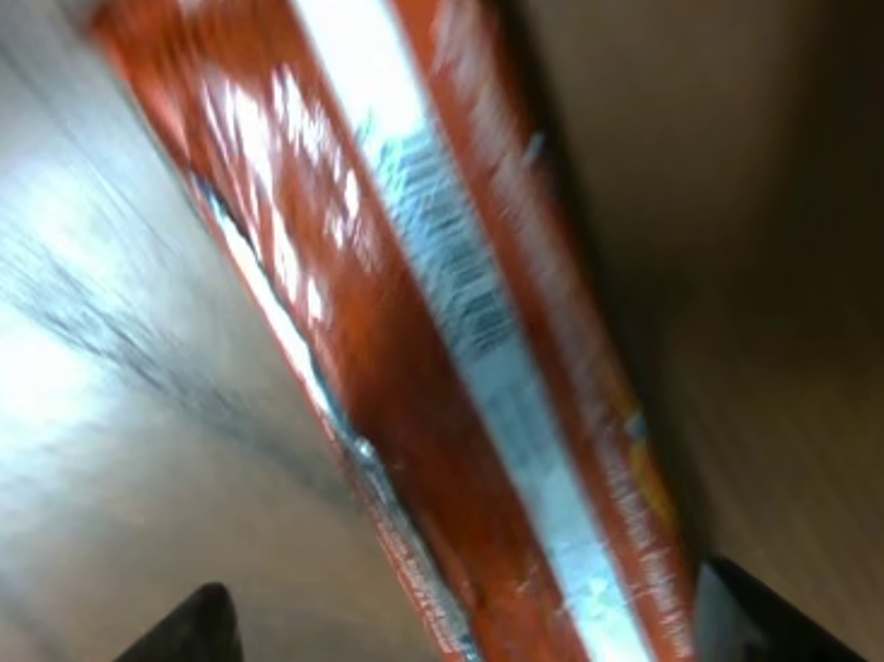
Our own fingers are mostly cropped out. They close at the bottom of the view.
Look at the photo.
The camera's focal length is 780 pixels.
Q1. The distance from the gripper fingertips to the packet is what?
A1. 7.6 cm

